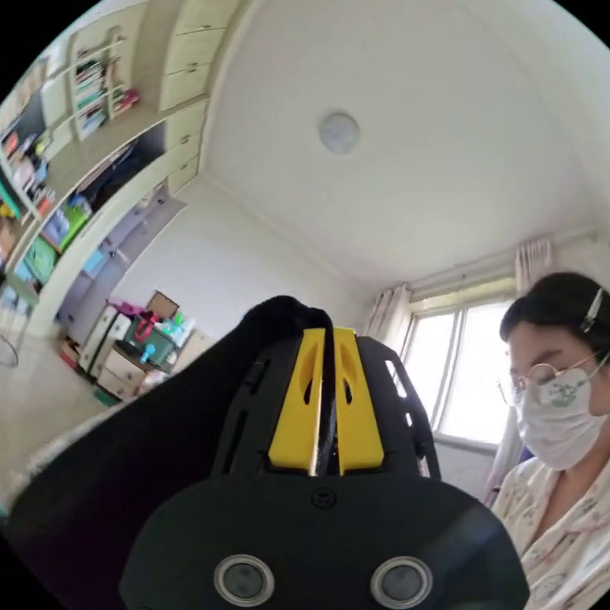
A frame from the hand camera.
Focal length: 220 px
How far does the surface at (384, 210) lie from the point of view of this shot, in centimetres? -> Approximately 302.4 cm.
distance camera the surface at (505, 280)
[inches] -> Approximately 96.7 in.
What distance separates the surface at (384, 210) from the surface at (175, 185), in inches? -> Approximately 146.4 in.
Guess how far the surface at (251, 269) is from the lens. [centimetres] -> Approximately 392.9 cm.
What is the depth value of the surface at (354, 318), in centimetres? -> Approximately 462.5 cm.
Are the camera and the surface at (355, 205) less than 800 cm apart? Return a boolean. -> True
